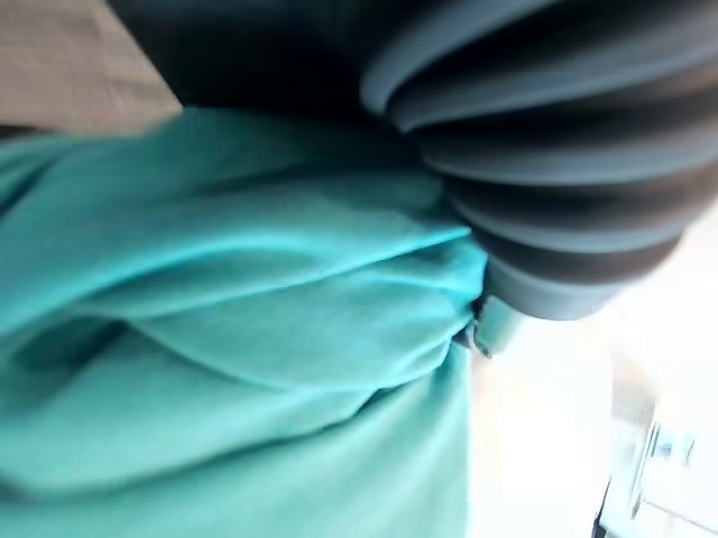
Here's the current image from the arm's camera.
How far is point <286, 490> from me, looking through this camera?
Approximately 89 millimeters

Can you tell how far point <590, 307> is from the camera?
Approximately 103 millimeters

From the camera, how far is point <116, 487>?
Approximately 78 millimeters

